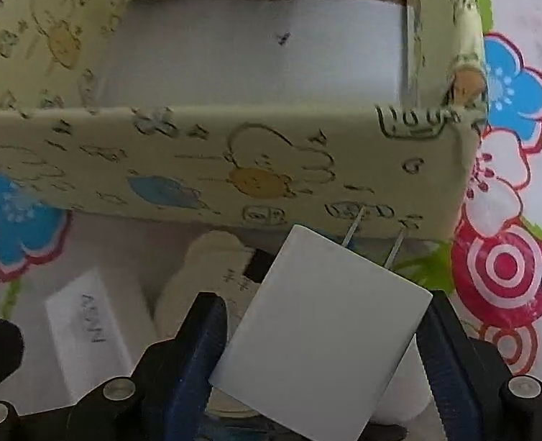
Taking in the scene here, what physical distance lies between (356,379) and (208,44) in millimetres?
203

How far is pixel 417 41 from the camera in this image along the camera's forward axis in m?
0.17

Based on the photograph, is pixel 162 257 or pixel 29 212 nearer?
pixel 162 257

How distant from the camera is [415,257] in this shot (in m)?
0.19

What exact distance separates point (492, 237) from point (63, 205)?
0.681 feet

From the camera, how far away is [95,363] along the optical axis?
16.4 centimetres

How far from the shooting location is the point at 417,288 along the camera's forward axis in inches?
3.96

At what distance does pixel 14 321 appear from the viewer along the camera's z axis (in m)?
0.21

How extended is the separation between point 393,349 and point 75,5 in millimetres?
218

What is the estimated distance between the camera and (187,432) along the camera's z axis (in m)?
0.08

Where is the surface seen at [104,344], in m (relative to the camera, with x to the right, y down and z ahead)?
(-0.067, 0.050, 0.164)

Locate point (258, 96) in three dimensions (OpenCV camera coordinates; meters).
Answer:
(-0.007, -0.063, 0.219)

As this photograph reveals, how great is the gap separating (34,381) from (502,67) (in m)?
0.30

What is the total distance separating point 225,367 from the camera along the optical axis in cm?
9.9

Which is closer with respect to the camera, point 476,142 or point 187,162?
point 476,142

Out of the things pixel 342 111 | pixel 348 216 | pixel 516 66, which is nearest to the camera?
pixel 342 111

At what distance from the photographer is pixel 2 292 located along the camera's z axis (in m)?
0.22

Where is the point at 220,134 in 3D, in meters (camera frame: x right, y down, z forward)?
(-0.013, -0.022, 0.112)

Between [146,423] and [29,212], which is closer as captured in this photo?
[146,423]

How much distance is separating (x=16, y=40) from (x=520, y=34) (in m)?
0.27

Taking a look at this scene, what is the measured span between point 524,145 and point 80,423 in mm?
217

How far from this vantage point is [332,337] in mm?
99

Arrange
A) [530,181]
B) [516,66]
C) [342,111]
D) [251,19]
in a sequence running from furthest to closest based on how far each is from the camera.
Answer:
1. [251,19]
2. [516,66]
3. [530,181]
4. [342,111]
